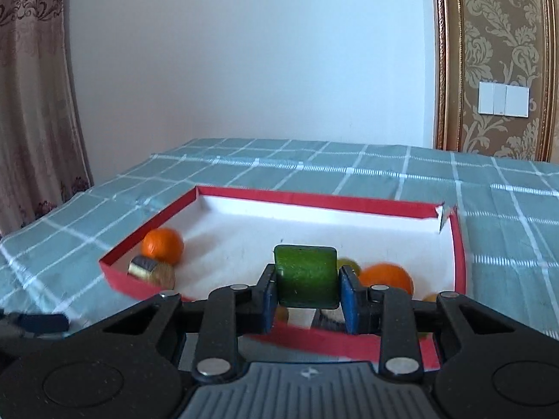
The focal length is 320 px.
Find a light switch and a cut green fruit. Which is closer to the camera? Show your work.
Light switch: pixel (517, 94), depth ≈ 74.2 cm
Cut green fruit: pixel (305, 270), depth ≈ 13.0 cm
Comparison: 13.0 < 74.2
Answer: cut green fruit
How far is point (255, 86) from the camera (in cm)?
89.3
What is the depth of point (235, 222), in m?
0.38
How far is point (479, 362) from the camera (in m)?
0.05
